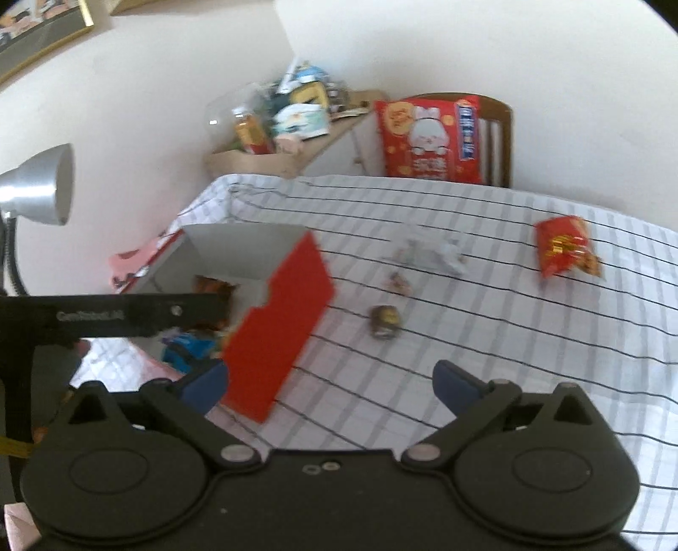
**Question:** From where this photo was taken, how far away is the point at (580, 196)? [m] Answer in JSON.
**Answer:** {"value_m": 0.853}

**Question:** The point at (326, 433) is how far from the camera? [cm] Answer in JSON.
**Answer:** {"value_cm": 29.1}

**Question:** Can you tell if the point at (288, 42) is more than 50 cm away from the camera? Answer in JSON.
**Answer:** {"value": true}

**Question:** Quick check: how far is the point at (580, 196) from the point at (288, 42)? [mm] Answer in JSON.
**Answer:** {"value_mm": 1268}

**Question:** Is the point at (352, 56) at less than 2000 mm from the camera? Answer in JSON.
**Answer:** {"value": true}

